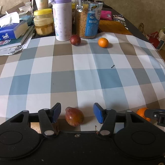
Q: Under 20 in from the camera, the blue label at (88, 21)? Format: JSON
A: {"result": true}
Q: the depth at the yellow-lidded jar at (44, 22) in inches? Format: JSON
A: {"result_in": 11.6}
Q: Which one is more distant from the lens: the tissue box at (11, 31) or the reddish-brown oval fruit at (74, 118)? Format: JSON
A: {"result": "tissue box"}
Q: What's the as-the-crow-flies distance from the reddish-brown oval fruit at (74, 118) to the small dark scrap at (112, 66) in inches? Format: JSON
A: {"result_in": 7.7}
Q: Verify: the dark red round fruit at (75, 40) has smaller depth from the camera than point (43, 77). Format: JSON
A: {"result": false}
